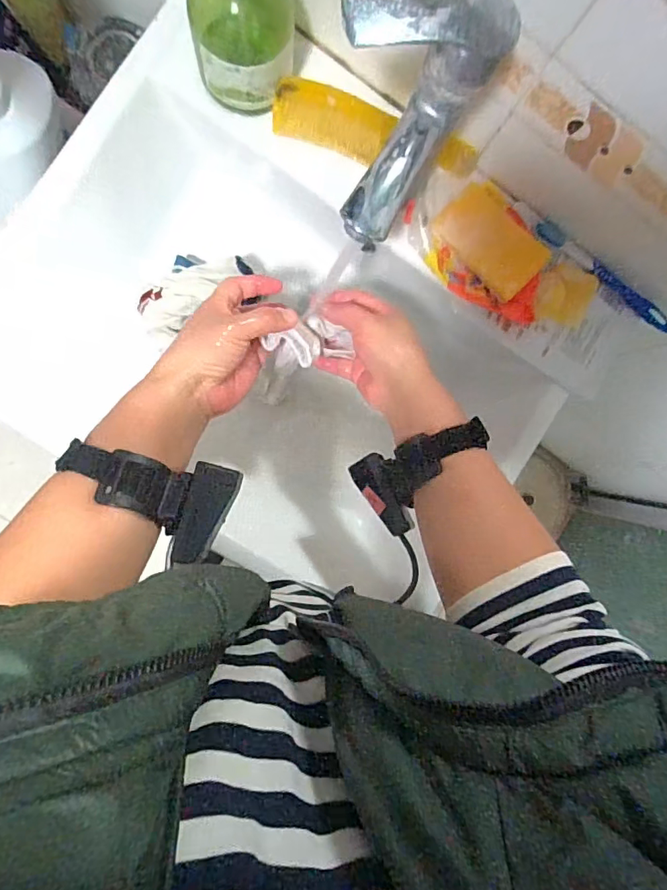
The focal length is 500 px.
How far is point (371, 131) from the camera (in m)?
0.460
